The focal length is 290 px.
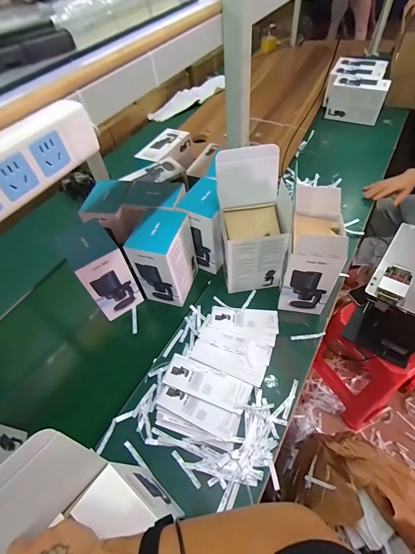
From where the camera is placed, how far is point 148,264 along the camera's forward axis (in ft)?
2.37

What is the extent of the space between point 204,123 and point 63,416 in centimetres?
162.7

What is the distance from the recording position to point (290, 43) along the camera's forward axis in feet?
7.17

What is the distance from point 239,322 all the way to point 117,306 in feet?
1.15

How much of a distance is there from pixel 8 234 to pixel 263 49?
2.23 m

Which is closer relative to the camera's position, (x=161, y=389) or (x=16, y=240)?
(x=161, y=389)

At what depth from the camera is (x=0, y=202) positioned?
0.831 ft

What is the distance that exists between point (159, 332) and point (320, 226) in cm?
77.8

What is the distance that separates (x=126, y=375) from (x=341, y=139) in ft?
4.76

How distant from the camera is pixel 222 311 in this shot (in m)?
0.81

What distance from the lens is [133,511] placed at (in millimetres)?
370

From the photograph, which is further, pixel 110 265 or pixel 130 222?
pixel 130 222

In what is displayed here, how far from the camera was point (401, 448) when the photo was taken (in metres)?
1.23

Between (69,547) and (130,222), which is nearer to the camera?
(69,547)

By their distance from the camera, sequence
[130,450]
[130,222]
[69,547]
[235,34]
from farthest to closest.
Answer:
[130,222] → [130,450] → [235,34] → [69,547]

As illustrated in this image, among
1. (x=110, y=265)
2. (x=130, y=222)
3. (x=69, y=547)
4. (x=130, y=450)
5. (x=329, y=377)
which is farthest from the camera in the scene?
(x=329, y=377)

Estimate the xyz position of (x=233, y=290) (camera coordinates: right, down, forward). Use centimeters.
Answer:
(7.7, 3.9, 85.1)

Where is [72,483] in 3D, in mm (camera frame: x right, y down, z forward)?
(-181, 276, 382)

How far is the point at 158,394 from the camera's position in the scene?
679mm

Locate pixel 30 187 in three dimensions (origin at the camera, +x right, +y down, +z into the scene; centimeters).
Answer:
(-17.0, -8.6, 27.3)

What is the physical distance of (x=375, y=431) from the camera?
1281mm

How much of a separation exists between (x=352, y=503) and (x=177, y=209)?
0.86 meters

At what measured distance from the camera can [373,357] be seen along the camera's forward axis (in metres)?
0.98
